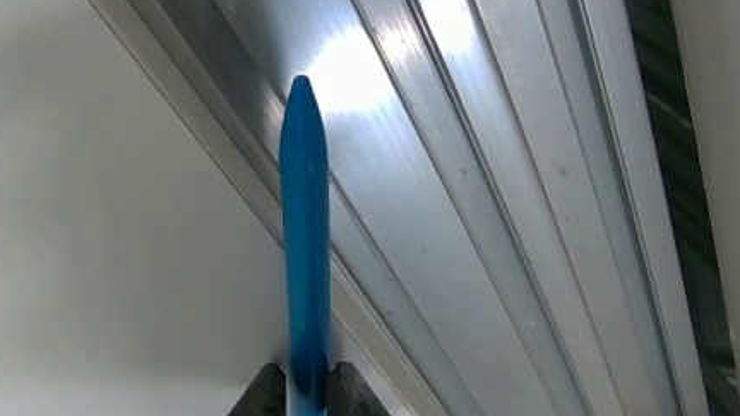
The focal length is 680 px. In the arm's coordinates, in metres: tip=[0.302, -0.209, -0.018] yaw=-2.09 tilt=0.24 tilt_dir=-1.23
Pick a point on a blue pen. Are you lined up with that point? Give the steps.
Blue pen: pixel (302, 148)
Going straight down, the gripper lands at: (304, 377)
Error right in the image ≈ 0.000 m
Error up in the image ≈ 0.058 m
Image right, in the arm's axes = (cos(yaw), sin(yaw)) = (cos(-2.09), sin(-2.09)) = (-0.496, -0.868)
Image up, in the arm's axes = (-sin(yaw), cos(yaw)) = (0.868, -0.496)
Move = error right · image right + error up · image up = 0.000 · (-0.496, -0.868) + 0.058 · (0.868, -0.496) = (0.050, -0.029) m
Target = tip + move = (0.302, -0.209) + (0.050, -0.029) = (0.352, -0.238) m
Length of the move = √(0.050² + (-0.029)²) = 0.058 m
Lined up (within 0.02 m)? 0.058 ≥ 0.02, so no
